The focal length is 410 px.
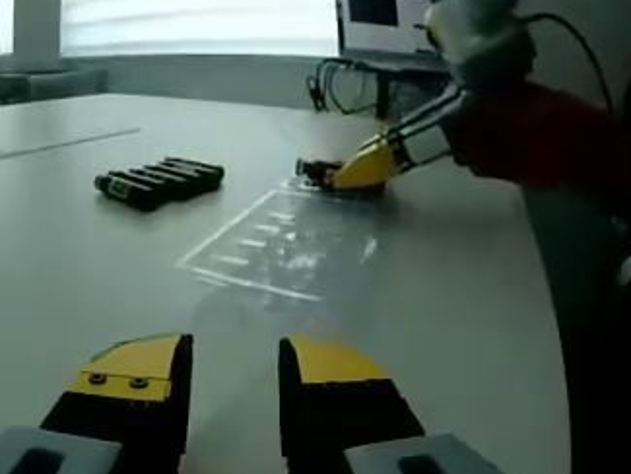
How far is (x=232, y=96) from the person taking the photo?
1520 millimetres

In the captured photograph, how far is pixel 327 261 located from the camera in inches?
9.97

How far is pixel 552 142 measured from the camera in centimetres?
26.4

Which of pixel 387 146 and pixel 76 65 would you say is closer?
pixel 387 146

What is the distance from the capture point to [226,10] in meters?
1.398

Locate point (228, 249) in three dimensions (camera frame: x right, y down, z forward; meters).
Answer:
(-0.055, 0.008, 0.256)

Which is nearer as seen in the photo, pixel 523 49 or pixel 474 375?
pixel 474 375

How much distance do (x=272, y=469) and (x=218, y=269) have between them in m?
0.136

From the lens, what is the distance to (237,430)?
0.133 m

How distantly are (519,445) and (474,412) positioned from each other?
26mm

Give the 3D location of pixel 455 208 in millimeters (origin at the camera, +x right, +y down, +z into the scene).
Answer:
(130, -23, 364)

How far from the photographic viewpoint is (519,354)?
0.186 meters

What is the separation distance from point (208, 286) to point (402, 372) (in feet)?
0.363

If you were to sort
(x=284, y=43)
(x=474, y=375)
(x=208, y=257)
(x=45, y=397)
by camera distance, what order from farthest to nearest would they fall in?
1. (x=284, y=43)
2. (x=208, y=257)
3. (x=474, y=375)
4. (x=45, y=397)

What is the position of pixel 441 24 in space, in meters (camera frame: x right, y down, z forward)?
(0.101, -0.151, 0.267)

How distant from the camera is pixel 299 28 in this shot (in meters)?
1.342

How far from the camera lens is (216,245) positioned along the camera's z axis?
0.259m

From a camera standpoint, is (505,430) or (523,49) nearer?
(505,430)

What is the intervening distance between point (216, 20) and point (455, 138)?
1.458 m

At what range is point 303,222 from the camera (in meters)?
0.306

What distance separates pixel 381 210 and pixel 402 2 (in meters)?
0.820

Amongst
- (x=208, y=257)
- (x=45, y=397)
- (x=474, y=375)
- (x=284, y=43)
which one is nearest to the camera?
(x=45, y=397)
